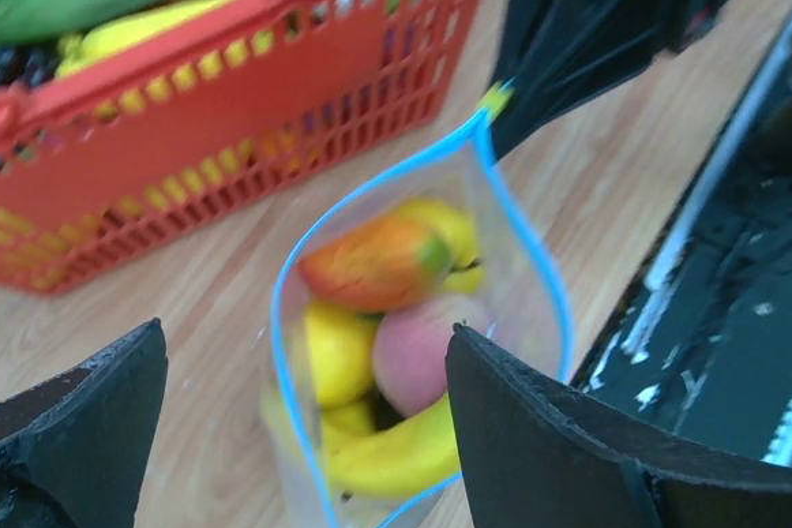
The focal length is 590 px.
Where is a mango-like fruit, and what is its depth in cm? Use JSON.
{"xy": [379, 270], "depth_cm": 28.9}
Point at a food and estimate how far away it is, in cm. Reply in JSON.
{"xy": [415, 329], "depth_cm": 30.6}
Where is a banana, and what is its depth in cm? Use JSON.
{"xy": [423, 209], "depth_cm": 28.3}
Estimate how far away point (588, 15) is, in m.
0.20
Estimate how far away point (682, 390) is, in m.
0.41
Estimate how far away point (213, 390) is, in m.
0.46
